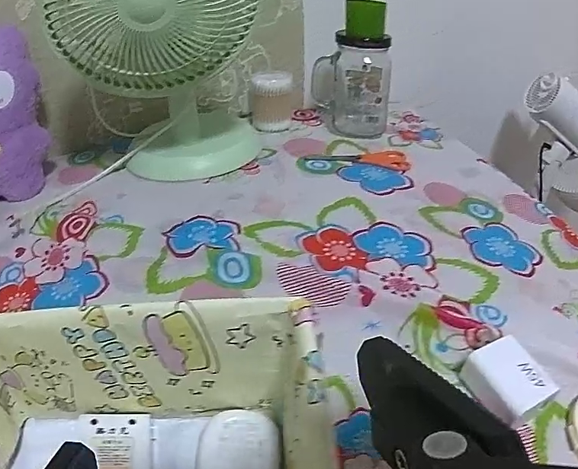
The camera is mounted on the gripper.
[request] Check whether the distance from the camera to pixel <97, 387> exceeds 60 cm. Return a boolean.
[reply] false
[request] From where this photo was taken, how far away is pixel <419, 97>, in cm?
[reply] 79.2 cm
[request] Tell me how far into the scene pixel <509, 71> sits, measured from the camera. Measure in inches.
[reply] 32.5 in
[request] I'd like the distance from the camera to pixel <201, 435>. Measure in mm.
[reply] 236 mm
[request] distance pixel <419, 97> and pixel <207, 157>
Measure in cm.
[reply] 44.6 cm
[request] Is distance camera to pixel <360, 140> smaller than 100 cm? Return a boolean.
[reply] true
